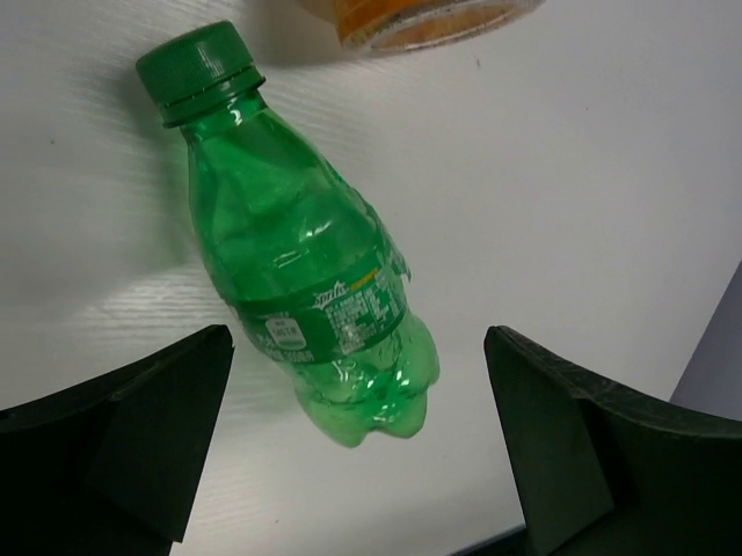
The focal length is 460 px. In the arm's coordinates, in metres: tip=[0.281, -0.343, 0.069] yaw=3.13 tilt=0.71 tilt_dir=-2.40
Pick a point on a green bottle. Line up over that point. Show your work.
Green bottle: at (302, 266)
Spot straight below the gripper: (356, 333)
Offset right in the picture ≈ -0.016 m
Offset up in the picture ≈ 0.026 m
Picture right, in the arm's axes = (cos(yaw), sin(yaw)) = (cos(3.13), sin(3.13)) = (-1.000, 0.012)
Picture up, in the arm's axes = (-sin(yaw), cos(yaw)) = (-0.012, -1.000)
Move = offset right × picture right + offset up × picture up = -0.016 × (-1.000, 0.012) + 0.026 × (-0.012, -1.000) = (0.016, -0.026) m
Target = tip + move = (0.281, -0.343) + (0.016, -0.026) = (0.297, -0.369) m
Length of the move = √(0.016² + (-0.026)²) = 0.031 m
Lined up before moving (within 0.02 m)? 0.031 ≥ 0.02, so no
